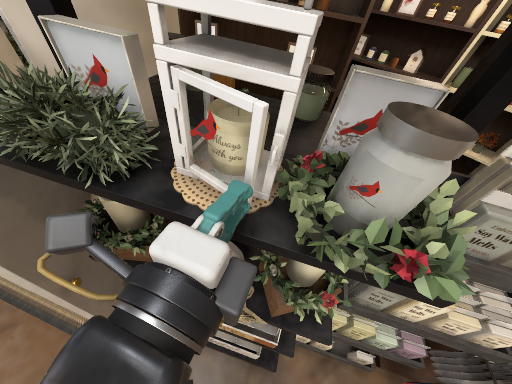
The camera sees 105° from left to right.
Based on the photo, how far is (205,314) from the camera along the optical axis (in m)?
0.114

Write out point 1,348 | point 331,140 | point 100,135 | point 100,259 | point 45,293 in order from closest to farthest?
point 100,259, point 100,135, point 331,140, point 45,293, point 1,348

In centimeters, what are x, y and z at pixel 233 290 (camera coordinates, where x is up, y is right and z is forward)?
(-6.5, -1.5, 13.1)

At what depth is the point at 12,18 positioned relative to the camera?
1.199 ft

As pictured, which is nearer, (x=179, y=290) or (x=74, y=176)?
(x=179, y=290)

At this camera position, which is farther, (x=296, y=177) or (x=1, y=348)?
(x=1, y=348)

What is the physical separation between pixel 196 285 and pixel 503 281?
485 millimetres

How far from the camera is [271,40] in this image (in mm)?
1528

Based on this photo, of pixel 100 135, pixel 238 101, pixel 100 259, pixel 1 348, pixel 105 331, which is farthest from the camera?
pixel 1 348

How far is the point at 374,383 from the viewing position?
954 millimetres

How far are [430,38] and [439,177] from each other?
8.415 feet

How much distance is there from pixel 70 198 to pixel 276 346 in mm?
762

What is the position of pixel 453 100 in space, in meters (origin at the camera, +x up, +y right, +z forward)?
(0.161, 0.346, 0.347)

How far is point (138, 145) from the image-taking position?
11.11 inches

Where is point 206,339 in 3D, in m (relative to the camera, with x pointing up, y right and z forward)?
(-0.089, -0.030, 0.119)

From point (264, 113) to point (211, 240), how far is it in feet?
0.334

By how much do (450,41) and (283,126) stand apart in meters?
2.569

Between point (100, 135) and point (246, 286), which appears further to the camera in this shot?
point (100, 135)

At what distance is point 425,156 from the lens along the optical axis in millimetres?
155

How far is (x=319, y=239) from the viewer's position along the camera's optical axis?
0.719ft

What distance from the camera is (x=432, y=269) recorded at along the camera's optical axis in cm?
18.1

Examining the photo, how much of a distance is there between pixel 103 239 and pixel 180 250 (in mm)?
406

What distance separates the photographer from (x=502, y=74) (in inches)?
8.70
